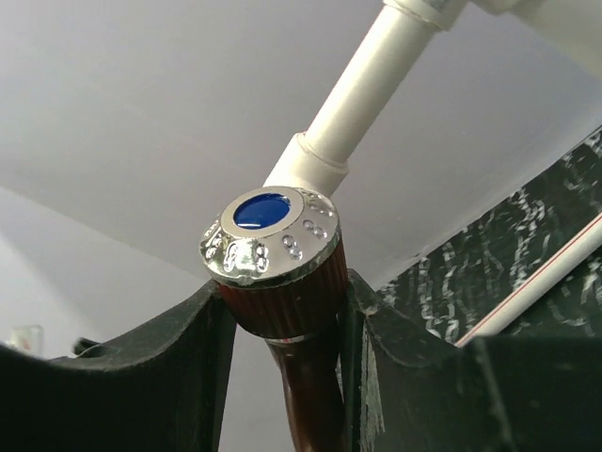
Depth-wise, the spot at pixel 514,183 exceeds the spot at pixel 251,272 by 53 cm.
The picture puts the spot at pixel 507,301 at a depth of 51 cm.
In this photo, of the spot at pixel 170,223 and the white socket @ 314,165, the more distant one is the spot at pixel 170,223.
The camera is separated from the spot at pixel 284,286 by 10 cm.
From the lens, the spot at pixel 312,345 is about 12 cm away.
In camera coordinates, the spot at pixel 173,45 has a depth of 59 cm.
The real-world distance between the white socket @ 314,165 and the spot at pixel 284,286 is approximately 10 cm.
